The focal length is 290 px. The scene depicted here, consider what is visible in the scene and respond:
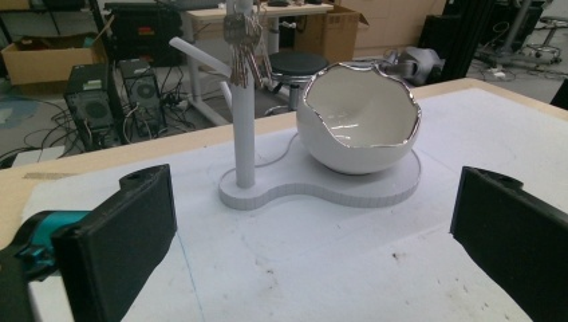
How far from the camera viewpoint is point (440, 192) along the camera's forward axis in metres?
0.339

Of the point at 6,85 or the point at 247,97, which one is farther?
the point at 6,85

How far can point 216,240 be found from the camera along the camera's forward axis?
0.269 meters

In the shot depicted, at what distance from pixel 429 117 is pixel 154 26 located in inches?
98.59

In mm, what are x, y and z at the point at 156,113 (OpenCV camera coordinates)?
(-699, -260, 1581)

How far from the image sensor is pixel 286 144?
399mm

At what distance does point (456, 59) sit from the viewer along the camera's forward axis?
1.284 metres

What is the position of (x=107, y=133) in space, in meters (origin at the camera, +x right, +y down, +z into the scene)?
(-0.837, -0.131, 1.371)

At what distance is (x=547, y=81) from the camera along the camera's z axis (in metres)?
2.620

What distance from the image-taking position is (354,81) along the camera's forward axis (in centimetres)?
34.8

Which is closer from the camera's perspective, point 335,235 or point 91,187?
point 335,235

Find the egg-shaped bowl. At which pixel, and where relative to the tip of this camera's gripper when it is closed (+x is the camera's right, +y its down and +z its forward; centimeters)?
(358, 120), offset (8.6, -6.0, 26.2)

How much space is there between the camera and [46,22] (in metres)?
2.298

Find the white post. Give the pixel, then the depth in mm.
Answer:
[244, 126], 272 mm

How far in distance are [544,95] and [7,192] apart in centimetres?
321.3

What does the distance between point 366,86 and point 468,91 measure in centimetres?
38.4

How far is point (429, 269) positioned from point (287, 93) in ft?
6.107

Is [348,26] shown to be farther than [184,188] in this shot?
Yes

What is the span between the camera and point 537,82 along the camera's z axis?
8.478ft
